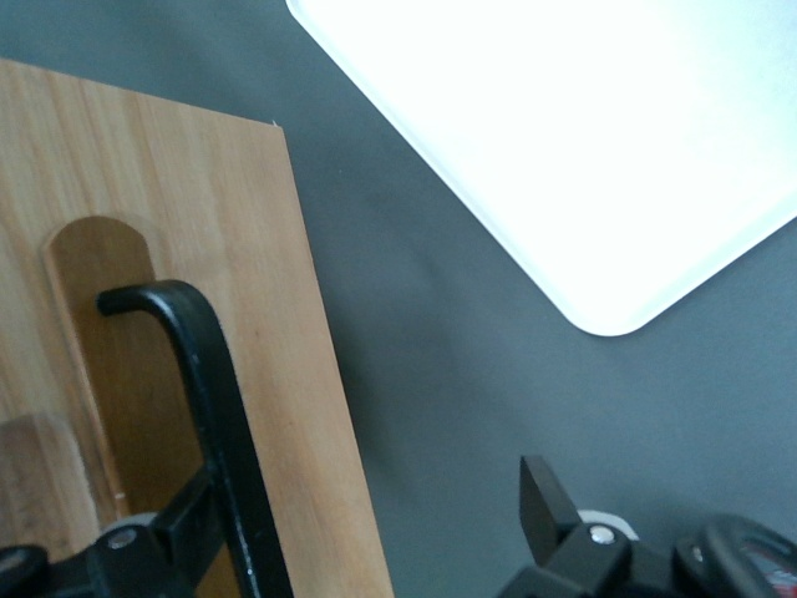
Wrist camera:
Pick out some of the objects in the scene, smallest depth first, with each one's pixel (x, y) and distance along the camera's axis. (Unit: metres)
black metal handle: [192, 327]; 0.117 m
wooden board: [46, 501]; 0.119 m
wooden board: [212, 197]; 0.185 m
white plastic tray: [623, 153]; 0.315 m

